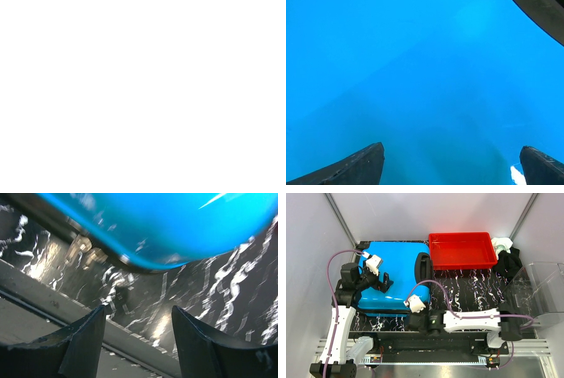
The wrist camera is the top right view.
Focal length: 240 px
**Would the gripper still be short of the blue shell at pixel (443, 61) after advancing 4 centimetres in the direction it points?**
Yes.

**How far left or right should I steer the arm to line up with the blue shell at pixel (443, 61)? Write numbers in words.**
One centimetre to the left.

